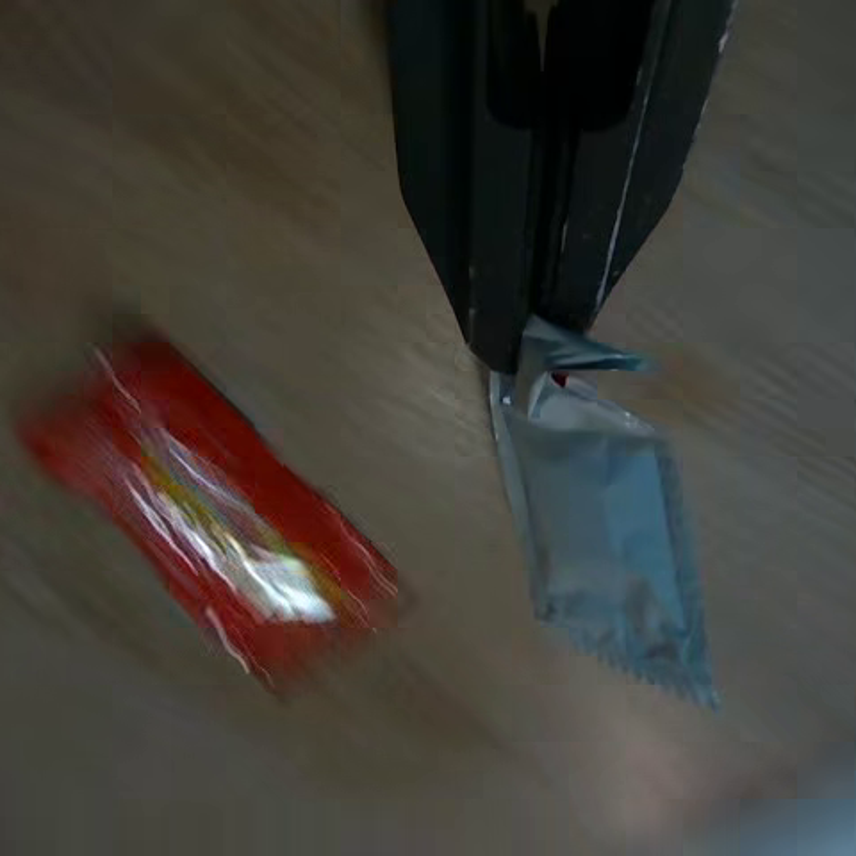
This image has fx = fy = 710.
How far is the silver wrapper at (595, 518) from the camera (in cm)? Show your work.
True size ≈ 3.2 cm
Edge pixels: (522, 536), (682, 499)
Size in the image = √((682 - 522)² + (536 - 499)²) = 164 px
Distance from the camera = focal length · true size / size in the image = 710 · 3.2 / 164 = 13.9 cm
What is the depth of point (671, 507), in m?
0.138
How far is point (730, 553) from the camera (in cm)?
14.8
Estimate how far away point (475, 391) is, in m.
0.126
